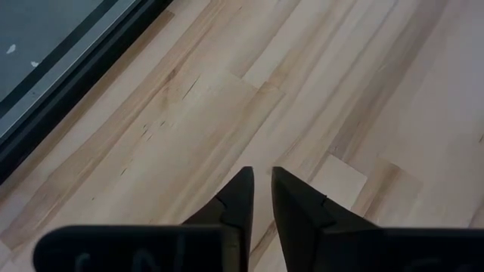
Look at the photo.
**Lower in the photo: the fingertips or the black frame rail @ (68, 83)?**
the fingertips

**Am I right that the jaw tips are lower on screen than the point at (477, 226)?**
no

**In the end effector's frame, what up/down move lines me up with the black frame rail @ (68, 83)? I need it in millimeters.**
up 23 millimeters

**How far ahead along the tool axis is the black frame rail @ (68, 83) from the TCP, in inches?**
6.2 inches

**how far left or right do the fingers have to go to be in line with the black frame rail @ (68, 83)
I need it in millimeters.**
left 193 millimeters

